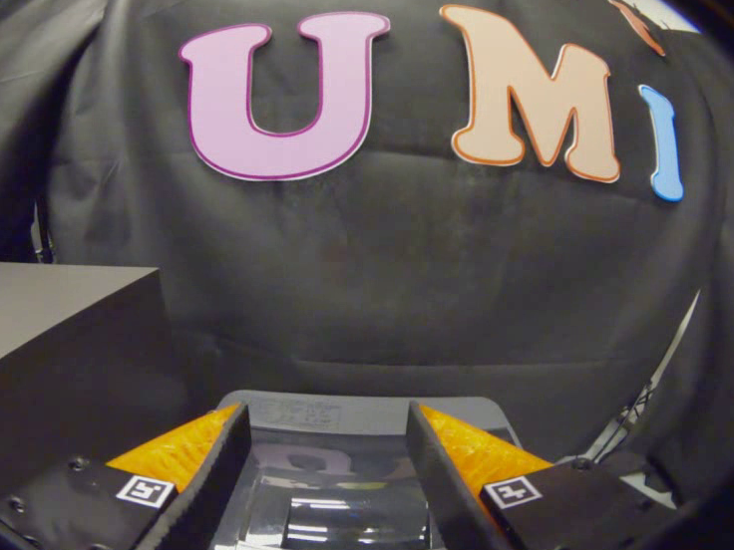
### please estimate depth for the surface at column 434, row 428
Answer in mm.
approximately 121 mm

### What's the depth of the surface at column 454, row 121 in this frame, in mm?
approximately 374 mm

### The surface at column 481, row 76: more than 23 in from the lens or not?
nope

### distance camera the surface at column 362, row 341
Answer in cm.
approximately 51 cm

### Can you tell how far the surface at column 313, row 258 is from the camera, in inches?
approximately 18 in

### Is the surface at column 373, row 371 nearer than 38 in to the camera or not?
yep

